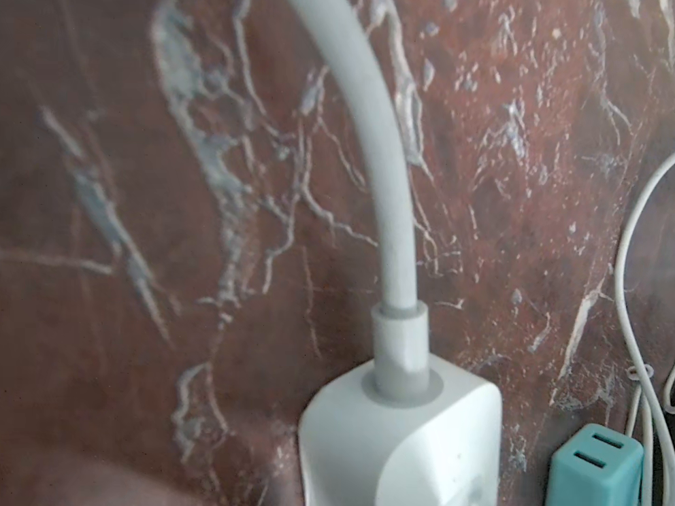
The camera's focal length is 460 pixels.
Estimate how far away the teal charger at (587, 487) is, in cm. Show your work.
True span ≈ 3.9 cm
Endpoints: (547, 481), (637, 496)
Span in pixels = √((637 − 547)² + (496 − 481)²) = 91 px
Depth = focal length × true span ÷ span in pixels = 460 × 3.9 ÷ 91 = 19.7 cm
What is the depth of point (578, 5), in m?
0.136
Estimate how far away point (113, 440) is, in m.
0.073
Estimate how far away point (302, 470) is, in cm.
10.1
